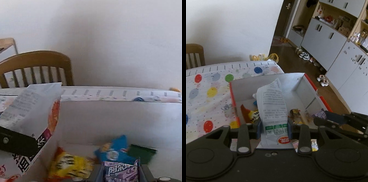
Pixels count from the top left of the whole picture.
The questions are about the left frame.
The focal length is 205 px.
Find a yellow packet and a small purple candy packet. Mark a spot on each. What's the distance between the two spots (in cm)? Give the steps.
Yellow packet: pixel (71, 165), depth ≈ 29.2 cm
Small purple candy packet: pixel (121, 175), depth ≈ 13.7 cm
Offset in the image plane ≈ 7.9 cm
Depth offset = 29.2 - 13.7 = 15.5 cm
Straight-line distance = √(offset in the image plane² + depth offset²) = √(7.9² + 15.5²) = 17.4 cm
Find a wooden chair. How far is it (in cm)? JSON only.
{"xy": [34, 68], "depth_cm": 94.1}
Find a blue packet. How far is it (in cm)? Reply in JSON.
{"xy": [113, 152], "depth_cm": 33.8}
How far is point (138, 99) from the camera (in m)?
0.528
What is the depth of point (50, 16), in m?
1.064
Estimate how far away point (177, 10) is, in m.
0.966
